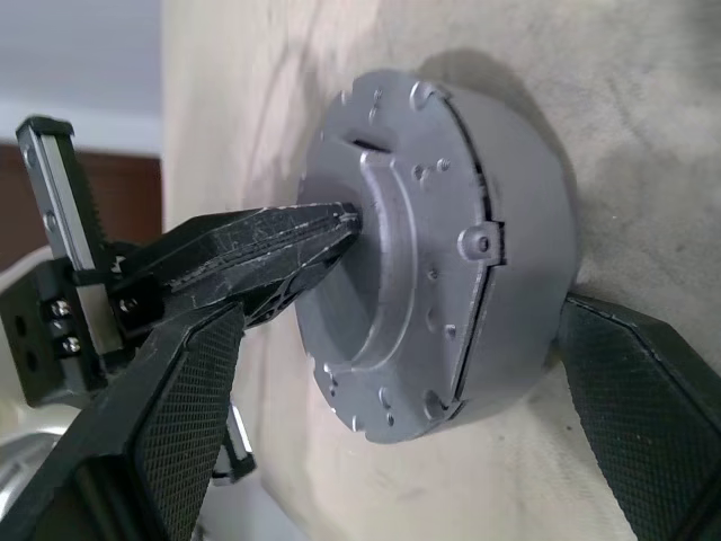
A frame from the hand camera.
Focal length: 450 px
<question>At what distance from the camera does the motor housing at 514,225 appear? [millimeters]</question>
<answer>79 mm</answer>
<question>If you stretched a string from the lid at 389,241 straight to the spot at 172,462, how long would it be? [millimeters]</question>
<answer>60 mm</answer>
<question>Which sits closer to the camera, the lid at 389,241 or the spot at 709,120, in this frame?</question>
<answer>The spot at 709,120</answer>
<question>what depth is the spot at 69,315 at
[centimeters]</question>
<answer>11.8 cm</answer>
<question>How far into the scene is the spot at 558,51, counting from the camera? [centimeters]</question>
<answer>9.4 cm</answer>
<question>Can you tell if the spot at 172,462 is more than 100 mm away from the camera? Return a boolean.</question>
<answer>False</answer>
